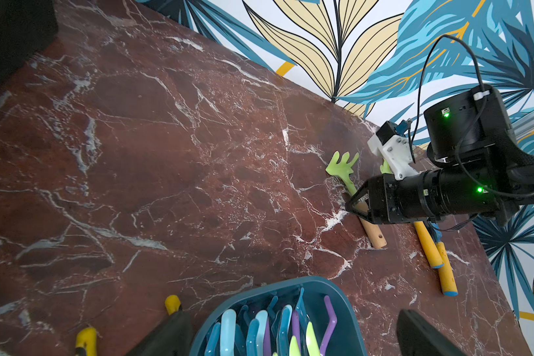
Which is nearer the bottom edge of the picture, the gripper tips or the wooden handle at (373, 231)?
the gripper tips
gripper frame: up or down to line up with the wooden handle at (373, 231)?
down
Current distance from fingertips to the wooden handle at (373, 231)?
31.9cm
